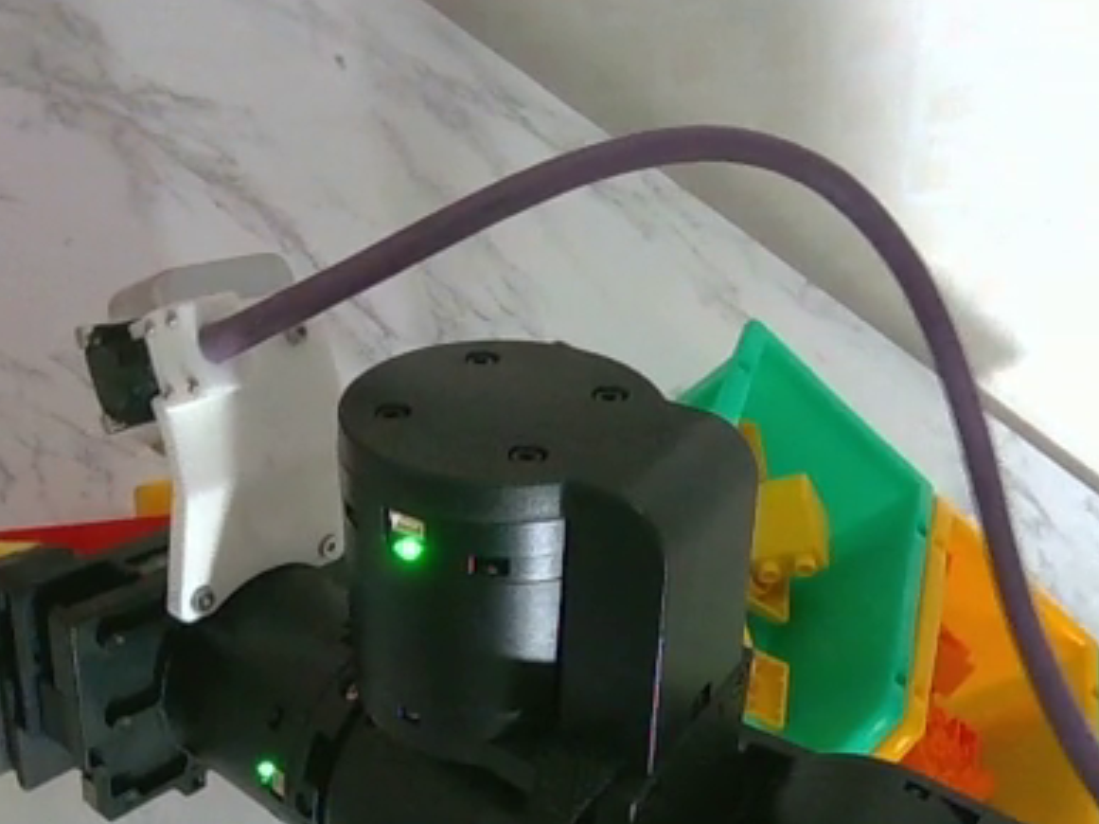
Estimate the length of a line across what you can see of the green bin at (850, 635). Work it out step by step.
Physical span: about 17.4 cm
Edge pixels: (774, 337), (892, 728)
Span in the image = sqrt((892 - 774)^2 + (728 - 337)^2) = 408 px
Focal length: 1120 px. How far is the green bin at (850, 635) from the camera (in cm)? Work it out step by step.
Distance = focal length * physical span / span in the image = 1120 * 17.4 / 408 = 47.8 cm
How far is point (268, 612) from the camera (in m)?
0.257
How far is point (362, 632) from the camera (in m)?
0.197
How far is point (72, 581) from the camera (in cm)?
25.7
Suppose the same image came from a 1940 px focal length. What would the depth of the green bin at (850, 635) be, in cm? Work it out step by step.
Distance = focal length * physical span / span in the image = 1940 * 17.4 / 408 = 82.7 cm
